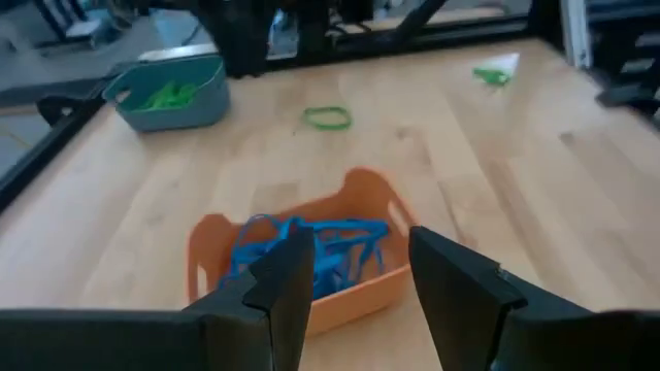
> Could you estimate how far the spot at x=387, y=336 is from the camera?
23.0cm
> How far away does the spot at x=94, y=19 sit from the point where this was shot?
364.4cm
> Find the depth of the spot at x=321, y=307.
20.1cm
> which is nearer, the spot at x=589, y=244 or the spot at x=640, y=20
the spot at x=589, y=244
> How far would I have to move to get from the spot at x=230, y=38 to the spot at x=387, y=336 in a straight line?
30.1cm
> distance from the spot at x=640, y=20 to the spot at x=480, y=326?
68.2cm
